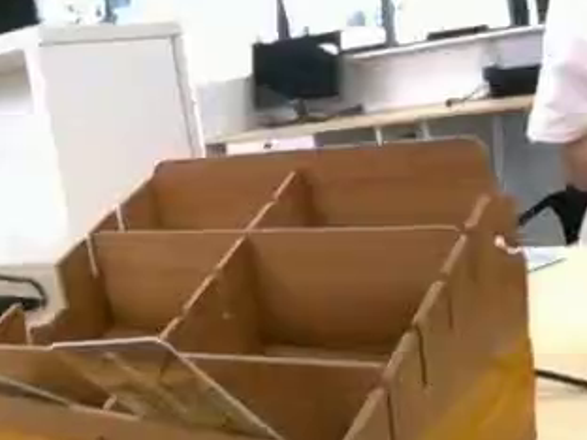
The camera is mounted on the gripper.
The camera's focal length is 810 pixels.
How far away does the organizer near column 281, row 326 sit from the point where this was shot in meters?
0.345 metres
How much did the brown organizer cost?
The photo can't show what the organizer cost.
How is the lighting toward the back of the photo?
It is very bright near the windows, with some areas washed out to white.
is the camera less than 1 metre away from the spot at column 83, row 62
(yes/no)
yes
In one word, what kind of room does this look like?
Office
